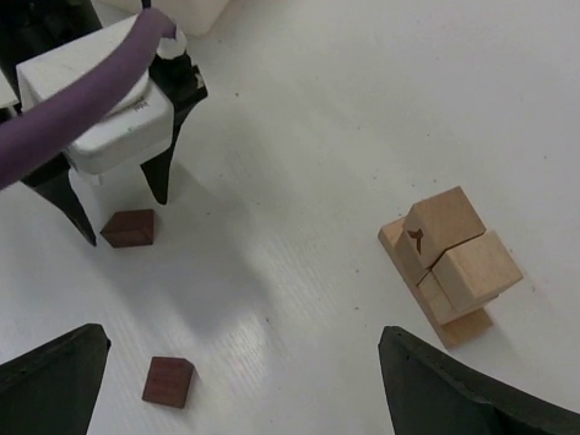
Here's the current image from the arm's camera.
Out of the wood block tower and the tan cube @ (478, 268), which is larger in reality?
The wood block tower

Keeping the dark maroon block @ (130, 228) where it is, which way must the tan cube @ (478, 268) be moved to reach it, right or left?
Left

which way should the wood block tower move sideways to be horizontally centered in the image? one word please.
Left

